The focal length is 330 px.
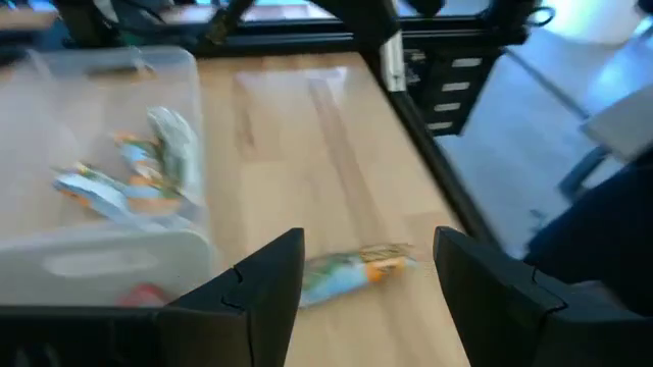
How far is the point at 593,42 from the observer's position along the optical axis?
2503mm

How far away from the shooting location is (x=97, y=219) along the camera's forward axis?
0.276 metres

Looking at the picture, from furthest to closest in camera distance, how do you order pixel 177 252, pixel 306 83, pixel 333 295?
pixel 306 83, pixel 333 295, pixel 177 252

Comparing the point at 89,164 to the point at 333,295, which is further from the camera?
the point at 89,164

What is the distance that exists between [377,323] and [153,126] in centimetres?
27.8

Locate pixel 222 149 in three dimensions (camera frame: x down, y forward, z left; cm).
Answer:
(-3.9, 34.2, 11.0)

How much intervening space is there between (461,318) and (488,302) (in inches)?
0.60

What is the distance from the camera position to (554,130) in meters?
1.748

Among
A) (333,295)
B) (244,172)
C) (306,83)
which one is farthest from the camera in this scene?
(306,83)

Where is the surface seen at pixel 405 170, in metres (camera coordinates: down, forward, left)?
(-0.017, 0.343, -0.079)

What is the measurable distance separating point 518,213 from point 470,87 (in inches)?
37.84

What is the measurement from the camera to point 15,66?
0.400 m

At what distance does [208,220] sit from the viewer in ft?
0.933

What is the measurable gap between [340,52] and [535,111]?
5.896 ft

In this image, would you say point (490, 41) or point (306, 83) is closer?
point (306, 83)

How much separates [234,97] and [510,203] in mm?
1314

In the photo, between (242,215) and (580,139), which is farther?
(580,139)

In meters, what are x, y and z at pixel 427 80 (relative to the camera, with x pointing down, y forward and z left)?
(-0.178, 0.548, -0.162)

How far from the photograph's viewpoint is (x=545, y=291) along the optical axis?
0.063 meters

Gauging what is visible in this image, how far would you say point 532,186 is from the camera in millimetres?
1449

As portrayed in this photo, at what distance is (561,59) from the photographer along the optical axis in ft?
7.562

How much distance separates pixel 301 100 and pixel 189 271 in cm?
25.8

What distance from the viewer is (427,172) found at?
1.134 feet
